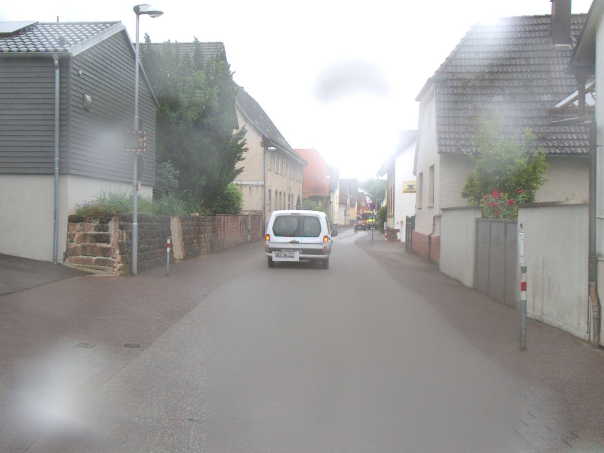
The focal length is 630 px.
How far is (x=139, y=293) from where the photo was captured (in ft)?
40.5

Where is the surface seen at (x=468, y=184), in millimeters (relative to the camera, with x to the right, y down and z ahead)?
(4784, -1163, 18253)

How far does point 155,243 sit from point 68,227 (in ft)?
9.49

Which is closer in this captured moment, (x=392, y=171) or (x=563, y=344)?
(x=563, y=344)

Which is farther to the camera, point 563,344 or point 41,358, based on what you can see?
point 563,344

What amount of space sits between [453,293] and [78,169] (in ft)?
31.6

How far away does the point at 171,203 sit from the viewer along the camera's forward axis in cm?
2201

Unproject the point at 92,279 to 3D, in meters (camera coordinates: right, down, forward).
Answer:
(-4.68, 1.13, 13.93)

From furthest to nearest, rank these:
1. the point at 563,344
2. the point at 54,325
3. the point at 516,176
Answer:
the point at 516,176
the point at 54,325
the point at 563,344

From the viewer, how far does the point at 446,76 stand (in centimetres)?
2141

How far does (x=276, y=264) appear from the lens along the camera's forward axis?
52.7ft

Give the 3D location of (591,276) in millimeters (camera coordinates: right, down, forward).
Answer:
(3580, 595, 7901)

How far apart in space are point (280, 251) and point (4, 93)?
785 cm

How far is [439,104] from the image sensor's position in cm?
2073

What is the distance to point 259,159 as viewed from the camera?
4558 cm

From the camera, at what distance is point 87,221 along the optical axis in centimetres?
1534

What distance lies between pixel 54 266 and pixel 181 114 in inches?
399

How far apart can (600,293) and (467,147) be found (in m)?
12.2

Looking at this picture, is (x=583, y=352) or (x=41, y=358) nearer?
(x=41, y=358)

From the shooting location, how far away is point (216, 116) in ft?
81.9

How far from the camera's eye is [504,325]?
9.51 metres

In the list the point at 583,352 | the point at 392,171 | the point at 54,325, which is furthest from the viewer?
the point at 392,171

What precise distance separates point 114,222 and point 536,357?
10.9 metres
